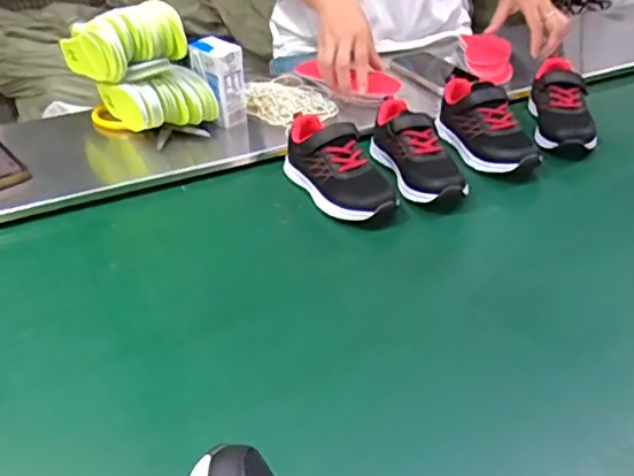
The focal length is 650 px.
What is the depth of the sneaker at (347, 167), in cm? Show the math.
Edges: (297, 113), (365, 221)
Actual size across the view ≈ 15.6 cm
Size in pixels = √((365 − 297)² + (221 − 113)²) = 128 px
Distance from the camera = focal length × actual size / size in pixels = 650 × 15.6 / 128 = 79.2 cm
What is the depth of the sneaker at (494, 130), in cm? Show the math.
Edges: (451, 74), (509, 173)
Actual size across the view ≈ 15.4 cm
Size in pixels = √((509 − 451)² + (173 − 74)²) = 115 px
Distance from the camera = focal length × actual size / size in pixels = 650 × 15.4 / 115 = 87.0 cm
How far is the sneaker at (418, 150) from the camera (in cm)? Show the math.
Edges: (385, 98), (440, 201)
Actual size across the view ≈ 14.7 cm
Size in pixels = √((440 − 385)² + (201 − 98)²) = 117 px
Distance from the camera = focal length × actual size / size in pixels = 650 × 14.7 / 117 = 81.7 cm
